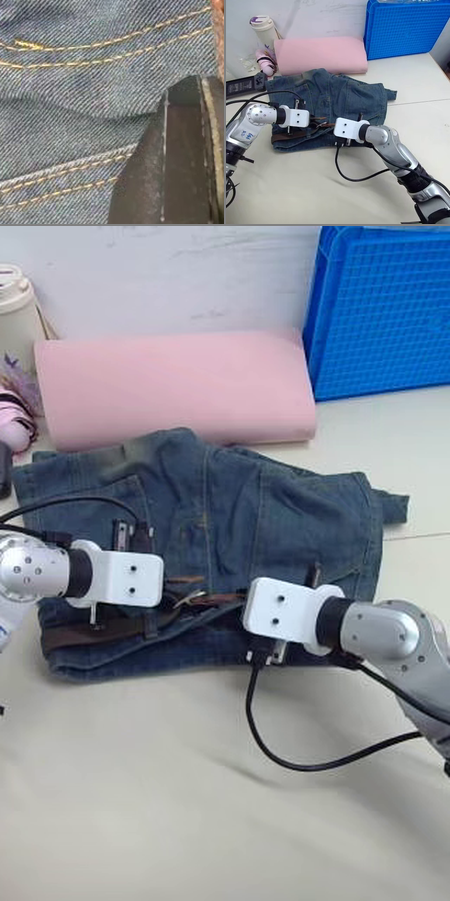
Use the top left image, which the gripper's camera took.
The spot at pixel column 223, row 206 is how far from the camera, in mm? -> ~63 mm
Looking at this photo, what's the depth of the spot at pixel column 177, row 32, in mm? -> ~108 mm
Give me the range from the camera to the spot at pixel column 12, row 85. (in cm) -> ~12.4 cm
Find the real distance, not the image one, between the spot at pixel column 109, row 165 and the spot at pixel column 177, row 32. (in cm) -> ~4.0 cm
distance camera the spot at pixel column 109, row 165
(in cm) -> ~11.9 cm
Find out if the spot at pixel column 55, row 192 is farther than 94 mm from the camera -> yes
